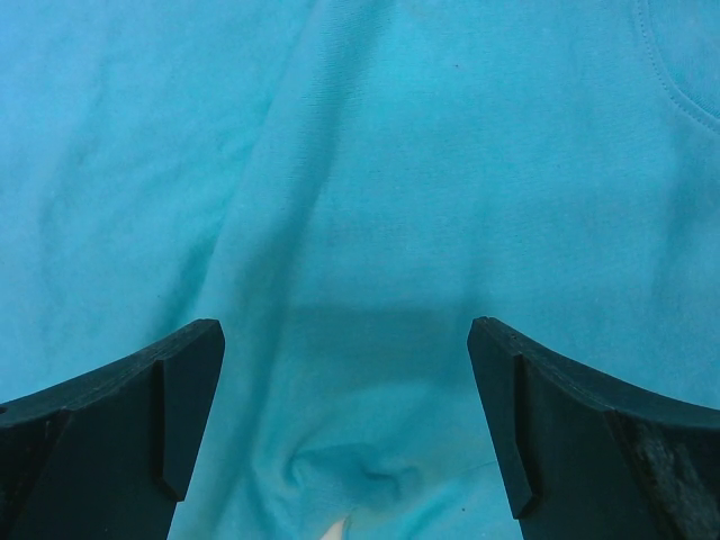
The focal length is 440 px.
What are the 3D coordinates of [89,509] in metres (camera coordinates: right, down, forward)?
(-0.048, 0.042, 0.077)

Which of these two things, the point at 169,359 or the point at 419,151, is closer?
the point at 169,359

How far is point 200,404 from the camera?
12.9 centimetres

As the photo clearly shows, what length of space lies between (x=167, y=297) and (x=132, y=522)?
0.377 feet

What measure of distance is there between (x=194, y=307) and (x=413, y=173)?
11.0 centimetres

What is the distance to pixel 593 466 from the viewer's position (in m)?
0.073

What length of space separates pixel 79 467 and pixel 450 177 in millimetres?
156

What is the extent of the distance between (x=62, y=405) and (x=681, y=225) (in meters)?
0.215

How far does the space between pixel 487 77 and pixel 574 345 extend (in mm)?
118

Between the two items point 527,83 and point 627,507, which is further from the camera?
point 527,83

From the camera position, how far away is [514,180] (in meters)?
0.182

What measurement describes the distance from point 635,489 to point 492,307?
5.01 inches

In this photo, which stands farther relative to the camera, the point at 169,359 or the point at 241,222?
the point at 241,222

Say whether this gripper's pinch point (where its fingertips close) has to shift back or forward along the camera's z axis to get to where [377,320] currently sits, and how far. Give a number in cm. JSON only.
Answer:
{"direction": "forward", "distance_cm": 4.1}

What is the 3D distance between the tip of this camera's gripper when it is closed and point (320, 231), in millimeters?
55

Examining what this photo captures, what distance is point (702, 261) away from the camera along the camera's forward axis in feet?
0.591

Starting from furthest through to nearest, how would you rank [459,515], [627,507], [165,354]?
[459,515] → [165,354] → [627,507]

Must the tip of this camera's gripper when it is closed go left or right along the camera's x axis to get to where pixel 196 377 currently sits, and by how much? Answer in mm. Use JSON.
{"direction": "left", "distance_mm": 42}

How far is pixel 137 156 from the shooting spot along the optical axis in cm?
18.7

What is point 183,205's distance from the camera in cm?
18.8

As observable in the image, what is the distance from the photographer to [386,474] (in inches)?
7.73

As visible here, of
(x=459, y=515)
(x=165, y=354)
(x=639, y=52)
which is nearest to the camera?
(x=165, y=354)

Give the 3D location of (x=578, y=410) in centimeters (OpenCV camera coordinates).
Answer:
(3.8, 2.4, 7.7)

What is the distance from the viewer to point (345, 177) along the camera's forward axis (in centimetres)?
18.5

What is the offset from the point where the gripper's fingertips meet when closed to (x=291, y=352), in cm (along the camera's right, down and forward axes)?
(-2.5, 1.5, 4.3)

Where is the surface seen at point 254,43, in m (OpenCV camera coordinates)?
(-0.045, -0.095, 0.181)

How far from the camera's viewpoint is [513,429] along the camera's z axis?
11.1 cm
